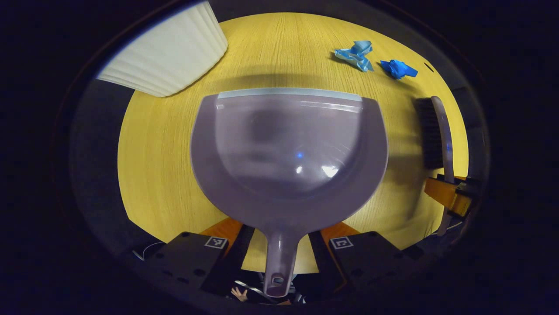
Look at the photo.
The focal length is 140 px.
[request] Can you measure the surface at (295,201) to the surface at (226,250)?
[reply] Around 86 mm.
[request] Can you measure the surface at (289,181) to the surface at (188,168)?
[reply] Around 130 mm.
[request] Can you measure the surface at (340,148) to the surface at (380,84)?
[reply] Around 150 mm.
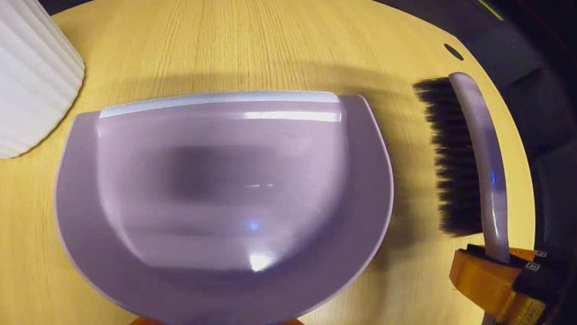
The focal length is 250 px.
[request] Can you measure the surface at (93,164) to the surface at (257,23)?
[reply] Around 195 mm.
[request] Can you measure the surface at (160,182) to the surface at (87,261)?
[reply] Around 68 mm.
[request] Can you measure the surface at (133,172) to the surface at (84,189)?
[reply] Around 34 mm.
